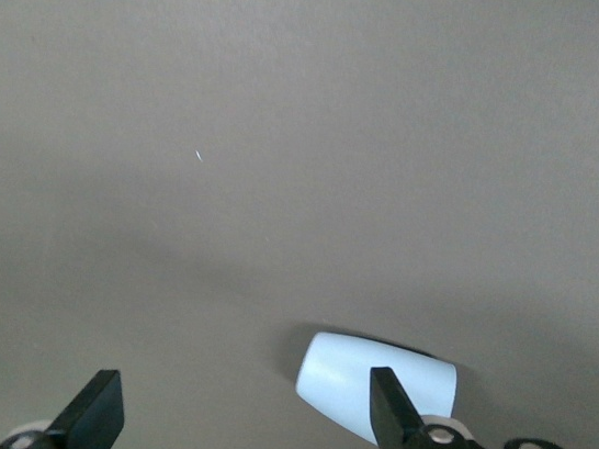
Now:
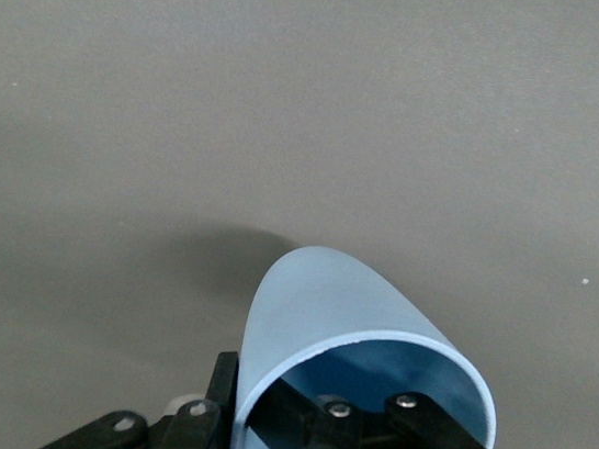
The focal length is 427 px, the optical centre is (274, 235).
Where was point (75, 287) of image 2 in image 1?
[294, 363]
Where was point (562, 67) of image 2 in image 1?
out of view
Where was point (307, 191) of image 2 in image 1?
[455, 307]
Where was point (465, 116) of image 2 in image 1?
[585, 254]
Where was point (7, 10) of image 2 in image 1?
[267, 202]
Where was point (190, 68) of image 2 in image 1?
[372, 229]
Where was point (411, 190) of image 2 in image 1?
[541, 308]
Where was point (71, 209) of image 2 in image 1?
[295, 314]
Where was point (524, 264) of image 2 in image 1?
out of view
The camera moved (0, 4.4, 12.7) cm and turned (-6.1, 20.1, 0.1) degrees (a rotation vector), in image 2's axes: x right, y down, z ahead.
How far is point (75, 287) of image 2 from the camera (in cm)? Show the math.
Match in image 1: (294, 363)
Lens distortion: small
With the camera's turn undone = (294, 363) rotated by (6.1, -20.1, -0.1) degrees = (142, 319)
Shift in x = 142 - 75 = 67 px
Pixels from centre = 142 - 274 = -132 px
Depth = (focal length · move right - pixels from centre · move ahead) / shift = (427 · 0 - (-132) · 12.7) / 67 = (0 - (-1676.4)) / 67 = 1676.4 / 67 = 25.0 cm
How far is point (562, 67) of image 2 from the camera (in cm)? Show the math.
Match in image 1: out of view, so can't triangulate
Depth ≈ 23.2 cm
